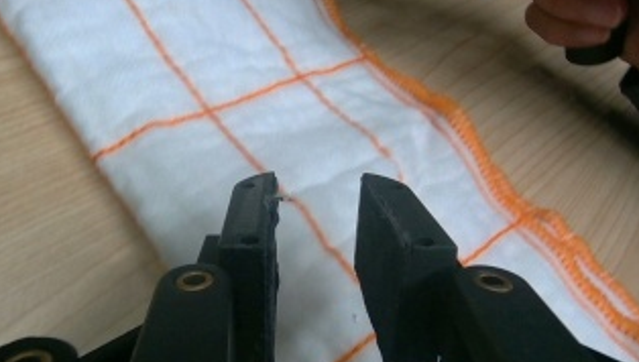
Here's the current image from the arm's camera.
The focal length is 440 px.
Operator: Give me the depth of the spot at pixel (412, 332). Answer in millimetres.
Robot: Maybe 80 mm.
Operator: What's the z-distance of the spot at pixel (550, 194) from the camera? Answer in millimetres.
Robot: Looks like 200 mm.
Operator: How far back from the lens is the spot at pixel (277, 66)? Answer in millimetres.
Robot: About 190 mm.
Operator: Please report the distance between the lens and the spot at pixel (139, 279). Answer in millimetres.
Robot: Close to 123 mm.
